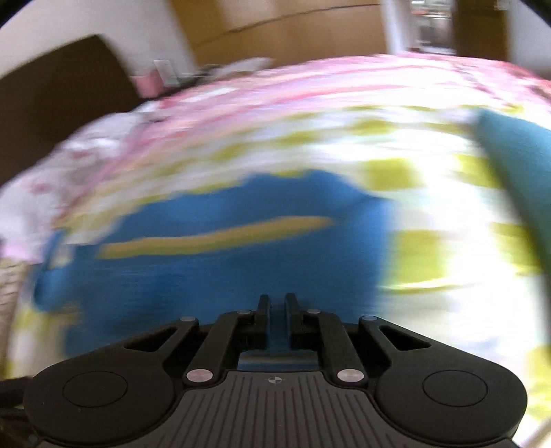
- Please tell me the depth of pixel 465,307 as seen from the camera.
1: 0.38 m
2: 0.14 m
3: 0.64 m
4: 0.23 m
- 2
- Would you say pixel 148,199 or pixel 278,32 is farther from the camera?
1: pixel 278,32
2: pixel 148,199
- 1
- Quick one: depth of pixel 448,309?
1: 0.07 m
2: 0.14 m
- 2
